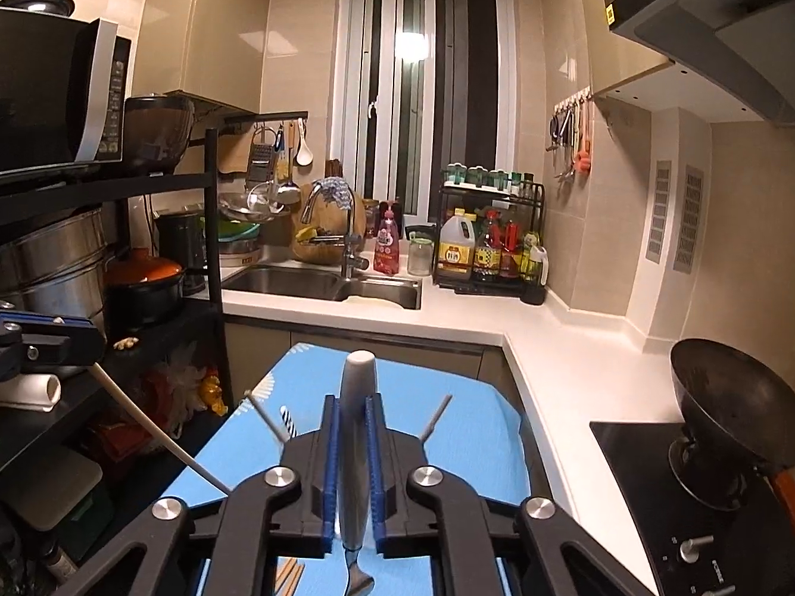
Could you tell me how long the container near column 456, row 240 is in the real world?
25.7 cm.

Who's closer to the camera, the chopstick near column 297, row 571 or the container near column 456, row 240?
The chopstick.

